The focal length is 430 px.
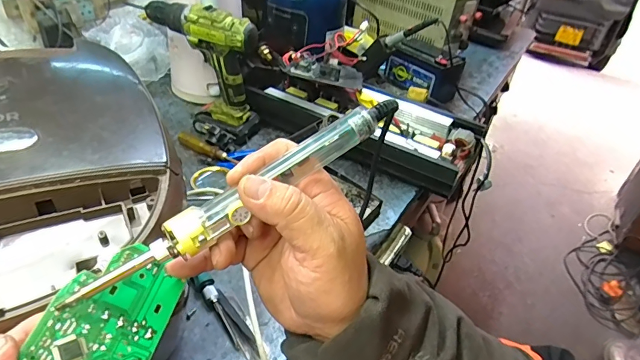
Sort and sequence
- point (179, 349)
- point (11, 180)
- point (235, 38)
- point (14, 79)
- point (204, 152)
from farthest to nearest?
point (204, 152)
point (235, 38)
point (179, 349)
point (14, 79)
point (11, 180)

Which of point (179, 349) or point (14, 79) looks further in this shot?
point (179, 349)

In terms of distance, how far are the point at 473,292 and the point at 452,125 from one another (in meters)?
1.034

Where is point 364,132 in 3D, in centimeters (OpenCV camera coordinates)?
(2.9, -3.1, 27.4)

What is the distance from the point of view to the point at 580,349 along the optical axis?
1497 millimetres

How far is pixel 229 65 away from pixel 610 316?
65.37 inches

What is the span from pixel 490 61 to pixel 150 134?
1177 mm

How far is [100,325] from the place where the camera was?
0.801 ft

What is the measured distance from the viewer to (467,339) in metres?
0.312

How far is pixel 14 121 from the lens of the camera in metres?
0.314

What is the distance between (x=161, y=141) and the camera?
1.128 ft

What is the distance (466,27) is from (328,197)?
978 millimetres

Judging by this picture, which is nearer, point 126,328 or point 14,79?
point 126,328

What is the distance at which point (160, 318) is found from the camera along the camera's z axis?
26.2cm

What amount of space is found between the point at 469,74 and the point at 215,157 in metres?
0.764

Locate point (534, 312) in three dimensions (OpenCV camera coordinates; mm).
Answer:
(781, 482, 1549)

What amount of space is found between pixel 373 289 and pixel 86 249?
195mm

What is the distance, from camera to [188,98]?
0.876m

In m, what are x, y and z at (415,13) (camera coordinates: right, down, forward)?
(0.247, -0.431, 1.100)

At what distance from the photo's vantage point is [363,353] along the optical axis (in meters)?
0.259

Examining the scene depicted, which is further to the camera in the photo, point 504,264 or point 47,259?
point 504,264

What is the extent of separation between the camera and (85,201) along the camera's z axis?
0.979 ft

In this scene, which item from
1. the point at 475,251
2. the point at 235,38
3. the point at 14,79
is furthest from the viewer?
the point at 475,251
